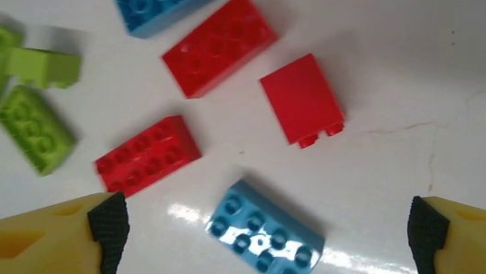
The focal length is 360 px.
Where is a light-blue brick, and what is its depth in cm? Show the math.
Location: (265, 237)
Endpoints: (219, 204), (312, 271)
Size in the image = sqrt((312 - 219)**2 + (271 - 204)**2) = 115 px
Physical size ~ 6.3 cm
Distance from the camera = focal length * physical size / size in the image = 360 * 6.3 / 115 = 19.7 cm
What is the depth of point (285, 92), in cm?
18.6
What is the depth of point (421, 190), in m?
0.196
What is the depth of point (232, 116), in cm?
22.6
